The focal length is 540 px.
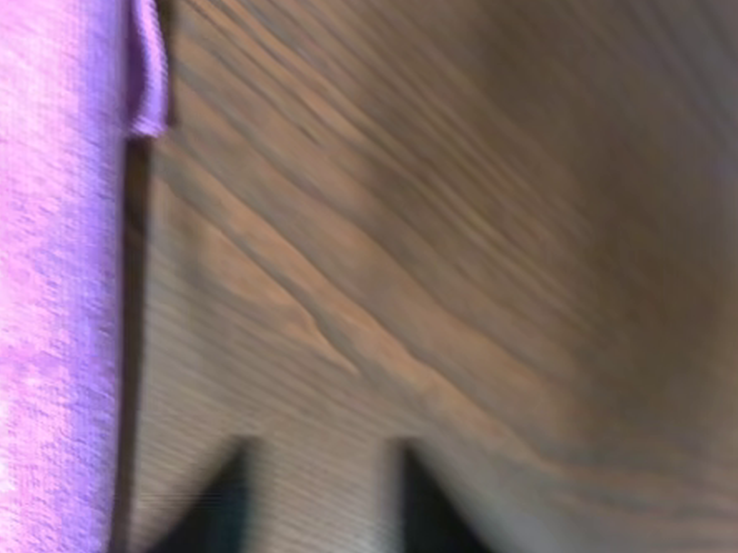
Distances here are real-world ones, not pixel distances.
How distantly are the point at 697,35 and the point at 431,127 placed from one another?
0.458 ft

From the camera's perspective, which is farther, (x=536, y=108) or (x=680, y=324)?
(x=680, y=324)

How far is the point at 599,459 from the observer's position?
11.95 inches

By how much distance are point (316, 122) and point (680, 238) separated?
0.20 metres

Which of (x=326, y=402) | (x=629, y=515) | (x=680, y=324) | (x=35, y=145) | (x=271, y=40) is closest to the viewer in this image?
(x=35, y=145)

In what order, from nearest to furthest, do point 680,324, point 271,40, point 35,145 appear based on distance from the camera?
point 35,145
point 271,40
point 680,324

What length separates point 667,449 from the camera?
0.32 m

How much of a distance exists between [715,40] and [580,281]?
127mm

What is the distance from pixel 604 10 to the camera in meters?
0.24

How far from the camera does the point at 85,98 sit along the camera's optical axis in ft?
0.56

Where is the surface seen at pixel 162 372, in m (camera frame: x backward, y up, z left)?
(-0.206, -0.038, 0.082)

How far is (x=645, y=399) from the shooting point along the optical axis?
0.999 feet

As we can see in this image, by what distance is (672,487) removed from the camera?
0.33 meters

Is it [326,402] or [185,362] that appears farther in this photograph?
[326,402]

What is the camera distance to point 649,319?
292mm

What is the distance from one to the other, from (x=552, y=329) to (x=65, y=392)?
0.22m

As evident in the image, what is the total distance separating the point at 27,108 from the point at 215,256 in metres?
0.08

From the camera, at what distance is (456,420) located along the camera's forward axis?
263 millimetres

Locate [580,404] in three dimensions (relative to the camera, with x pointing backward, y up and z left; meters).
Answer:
(-0.289, -0.067, -0.109)

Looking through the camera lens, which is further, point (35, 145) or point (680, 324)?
point (680, 324)

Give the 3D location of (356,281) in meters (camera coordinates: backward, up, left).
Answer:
(-0.227, -0.002, 0.006)

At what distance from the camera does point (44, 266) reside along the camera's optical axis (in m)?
0.17

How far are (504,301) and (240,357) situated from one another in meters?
0.12
